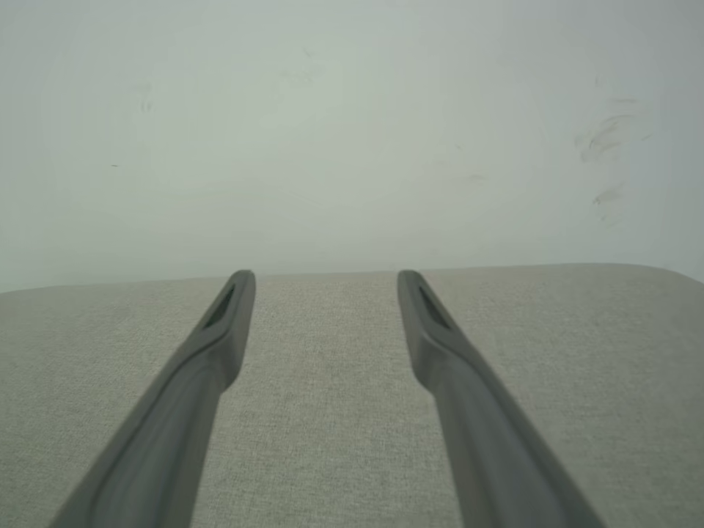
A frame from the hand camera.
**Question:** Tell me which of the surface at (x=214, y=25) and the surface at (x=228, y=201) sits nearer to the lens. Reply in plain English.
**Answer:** Of the two, the surface at (x=214, y=25) and the surface at (x=228, y=201), the one nearest the camera is the surface at (x=214, y=25).

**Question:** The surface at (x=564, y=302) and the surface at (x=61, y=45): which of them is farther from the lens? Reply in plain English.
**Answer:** Ranking the surface at (x=564, y=302) and the surface at (x=61, y=45) by depth, the farther comes out as the surface at (x=61, y=45).

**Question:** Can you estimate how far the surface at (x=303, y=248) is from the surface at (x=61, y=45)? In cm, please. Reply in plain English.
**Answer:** The actual distance between the surface at (x=61, y=45) and the surface at (x=303, y=248) is close to 55.5 cm.

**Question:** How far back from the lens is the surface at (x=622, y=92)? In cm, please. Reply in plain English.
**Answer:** The camera's distance to the surface at (x=622, y=92) comes out to 53.4 cm.

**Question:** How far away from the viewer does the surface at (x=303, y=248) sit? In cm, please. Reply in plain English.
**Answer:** The estimated depth of the surface at (x=303, y=248) from the camera is 69.0 cm.

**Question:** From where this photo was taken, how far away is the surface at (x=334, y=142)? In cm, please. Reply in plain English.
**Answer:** The camera is separated from the surface at (x=334, y=142) by 59.8 cm.

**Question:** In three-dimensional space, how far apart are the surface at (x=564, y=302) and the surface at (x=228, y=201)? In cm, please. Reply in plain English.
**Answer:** The direct distance between the surface at (x=564, y=302) and the surface at (x=228, y=201) works out to 55.2 cm.

